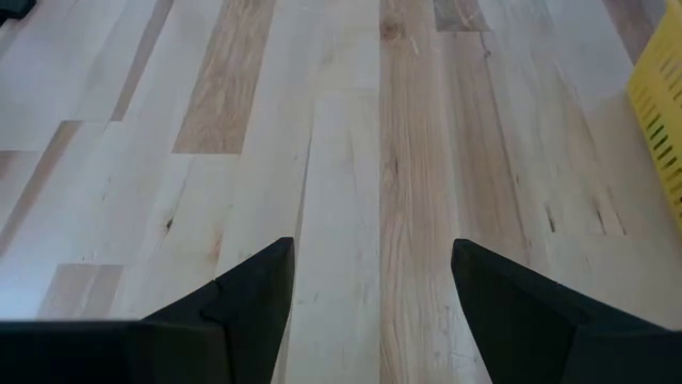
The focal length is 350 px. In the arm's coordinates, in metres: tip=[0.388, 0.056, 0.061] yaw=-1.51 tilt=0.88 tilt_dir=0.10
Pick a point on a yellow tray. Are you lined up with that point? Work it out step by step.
Yellow tray: pixel (654, 86)
Where the gripper would land if lowered vertically: (370, 303)
Error right in the picture ≈ 0.166 m
Error up in the picture ≈ 0.112 m
Picture right, in the arm's axes = (cos(yaw), sin(yaw)) = (cos(-1.51), sin(-1.51)) = (0.061, -0.998)
Picture up, in the arm's axes = (-sin(yaw), cos(yaw)) = (0.998, 0.061)
Move = error right * picture right + error up * picture up = 0.166 * (0.061, -0.998) + 0.112 * (0.998, 0.061) = (0.122, -0.159) m
Target = tip + move = (0.388, 0.056) + (0.122, -0.159) = (0.510, -0.103) m
Distance to move = sqrt(0.122^2 + (-0.159)^2) = 0.200 m
Lined up (within 0.02 m)? 0.200 >= 0.02, so no
